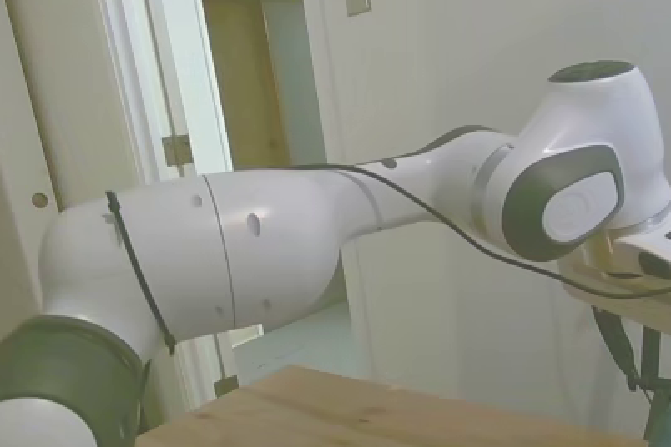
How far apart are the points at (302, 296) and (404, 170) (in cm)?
19.0
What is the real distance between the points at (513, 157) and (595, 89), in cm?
8.0
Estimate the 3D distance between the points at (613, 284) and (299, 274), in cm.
35.1
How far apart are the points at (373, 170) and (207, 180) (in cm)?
16.2
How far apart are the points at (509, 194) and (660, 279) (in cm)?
16.1
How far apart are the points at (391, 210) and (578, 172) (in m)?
0.162
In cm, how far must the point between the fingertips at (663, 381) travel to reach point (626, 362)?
4.2
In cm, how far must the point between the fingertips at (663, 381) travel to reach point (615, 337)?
6.6
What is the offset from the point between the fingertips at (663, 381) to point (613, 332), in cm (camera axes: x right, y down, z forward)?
-5.0, -5.0, 0.8
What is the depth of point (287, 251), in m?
0.411
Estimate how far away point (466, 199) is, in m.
0.547
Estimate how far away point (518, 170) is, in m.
0.497
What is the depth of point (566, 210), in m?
0.497
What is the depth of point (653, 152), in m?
0.530
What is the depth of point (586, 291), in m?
0.682
